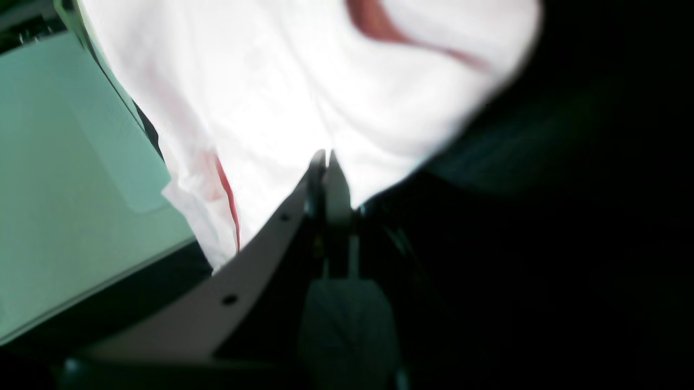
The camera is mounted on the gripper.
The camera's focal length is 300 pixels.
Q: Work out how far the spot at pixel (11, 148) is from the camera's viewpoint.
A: Depth: 60.8 cm.
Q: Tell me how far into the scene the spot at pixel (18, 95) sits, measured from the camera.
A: Around 64.6 cm.
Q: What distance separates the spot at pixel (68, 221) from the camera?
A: The camera is 59.6 cm from the spot at pixel (68, 221).
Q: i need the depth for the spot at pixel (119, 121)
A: Roughly 69.8 cm from the viewpoint.
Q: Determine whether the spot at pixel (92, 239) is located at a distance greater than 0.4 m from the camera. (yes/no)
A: Yes.
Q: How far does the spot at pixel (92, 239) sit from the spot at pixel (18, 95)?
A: Close to 38.2 cm.
